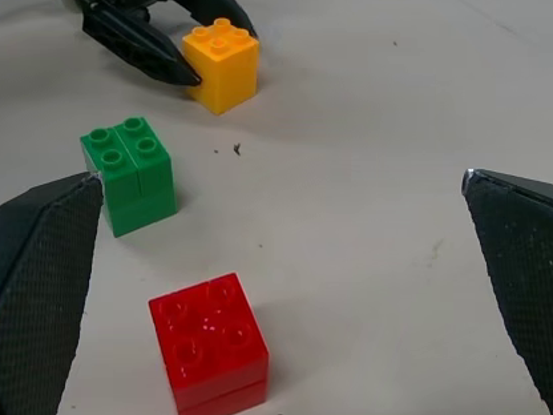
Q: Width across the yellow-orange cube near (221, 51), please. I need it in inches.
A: 1.4 in
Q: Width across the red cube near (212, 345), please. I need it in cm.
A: 2.9 cm
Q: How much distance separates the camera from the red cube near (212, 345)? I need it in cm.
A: 15.6 cm
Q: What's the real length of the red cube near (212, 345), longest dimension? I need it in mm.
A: 43 mm
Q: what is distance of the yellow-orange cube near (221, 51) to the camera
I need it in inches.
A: 10.9 in
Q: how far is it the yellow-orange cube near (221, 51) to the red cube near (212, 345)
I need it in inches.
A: 6.3 in
